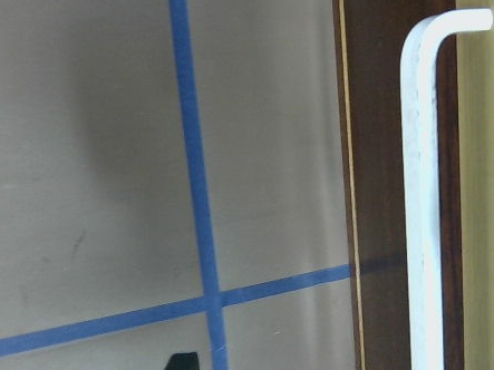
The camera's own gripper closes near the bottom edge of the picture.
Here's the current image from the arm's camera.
1. Where does the white handle @ (x=428, y=230) lie vertically with respect to the gripper's line of approach, according to the wrist camera? In mm, please. Leave out the unit. Use signs: + is down.
-34
2. Relative to the gripper, how far over to the left or right is the white handle @ (x=428, y=230)? In mm, please. Leave out the unit. Positive means right.
29
3. Along the gripper's pointing direction, how far is the fingertip plane from the white handle @ (x=428, y=230)? In mm, please. Leave out the unit.
32
